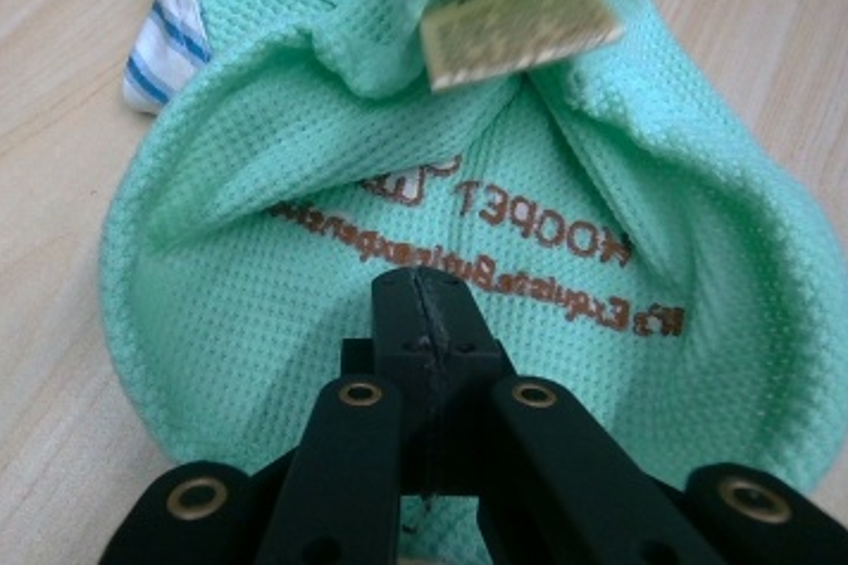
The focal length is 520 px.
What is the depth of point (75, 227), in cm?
11.9
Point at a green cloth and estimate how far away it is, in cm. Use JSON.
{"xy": [641, 246], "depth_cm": 10.1}
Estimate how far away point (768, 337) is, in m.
0.090
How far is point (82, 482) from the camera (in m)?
0.102
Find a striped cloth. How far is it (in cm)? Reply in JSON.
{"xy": [170, 53], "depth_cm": 11.3}
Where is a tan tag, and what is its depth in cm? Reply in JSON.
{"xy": [494, 34], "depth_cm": 10.6}
